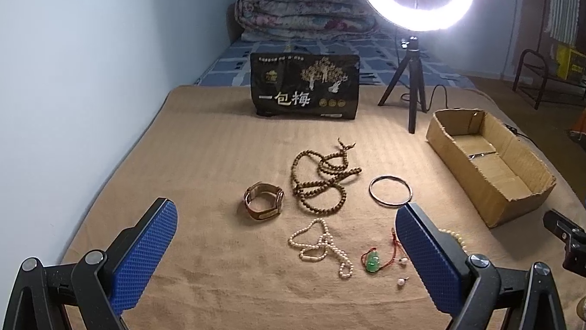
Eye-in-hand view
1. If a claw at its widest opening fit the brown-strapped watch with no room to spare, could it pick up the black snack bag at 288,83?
No
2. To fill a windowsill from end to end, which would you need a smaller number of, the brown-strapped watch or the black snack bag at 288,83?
The black snack bag
